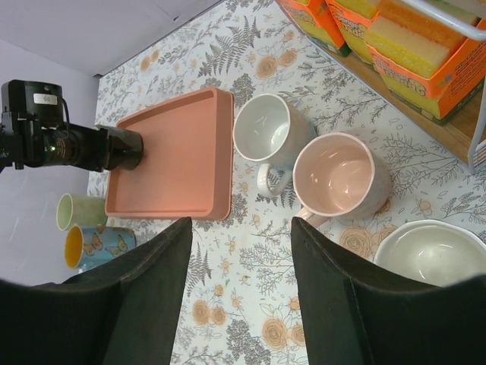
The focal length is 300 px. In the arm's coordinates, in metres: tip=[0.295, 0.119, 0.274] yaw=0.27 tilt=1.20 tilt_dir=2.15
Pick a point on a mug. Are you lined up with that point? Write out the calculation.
Mug: pixel (270, 132)
Going straight down, the gripper lands at: (379, 240)
Offset right in the image ≈ -0.134 m
Offset up in the image ≈ 0.161 m
Image right, in the arm's axes = (cos(yaw), sin(yaw)) = (cos(0.27), sin(0.27)) = (0.964, 0.267)
Image up, in the arm's axes = (-sin(yaw), cos(yaw)) = (-0.267, 0.964)
Move = offset right × image right + offset up × image up = -0.134 × (0.964, 0.267) + 0.161 × (-0.267, 0.964) = (-0.172, 0.119) m
Target = tip + move = (0.295, 0.119) + (-0.172, 0.119) = (0.123, 0.238) m
Distance to move = √((-0.172)² + 0.119²) = 0.209 m
Lined up (within 0.02 m)? 0.209 ≥ 0.02, so no
